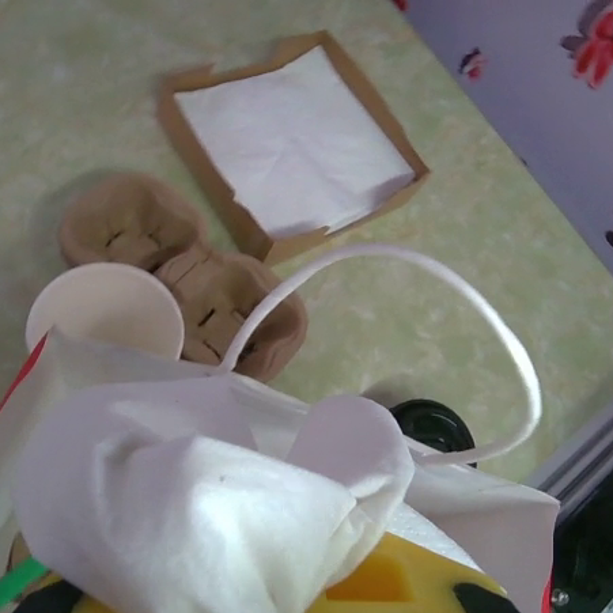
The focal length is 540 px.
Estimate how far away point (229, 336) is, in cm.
46.5
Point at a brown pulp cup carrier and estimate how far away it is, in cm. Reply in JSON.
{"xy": [132, 220], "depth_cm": 47.7}
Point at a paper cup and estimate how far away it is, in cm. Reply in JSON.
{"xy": [102, 302], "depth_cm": 32.8}
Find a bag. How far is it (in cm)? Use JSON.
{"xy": [500, 519], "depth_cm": 22.1}
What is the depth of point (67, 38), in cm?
56.0
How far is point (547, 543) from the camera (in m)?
0.205
